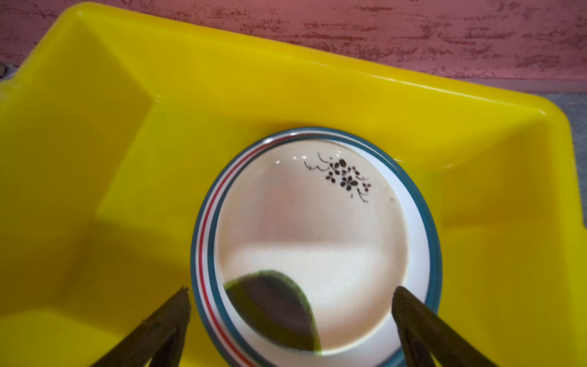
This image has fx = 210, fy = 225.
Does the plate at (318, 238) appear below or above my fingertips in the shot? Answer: above
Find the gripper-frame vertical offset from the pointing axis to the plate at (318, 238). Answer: down: 1.4 inches
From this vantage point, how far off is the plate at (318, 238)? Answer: 7.2 inches
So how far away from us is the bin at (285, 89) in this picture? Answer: 6.9 inches
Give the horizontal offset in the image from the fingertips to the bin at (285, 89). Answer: left: 0.1 inches
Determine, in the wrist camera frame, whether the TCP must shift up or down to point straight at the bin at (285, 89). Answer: up
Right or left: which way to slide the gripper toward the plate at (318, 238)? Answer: right
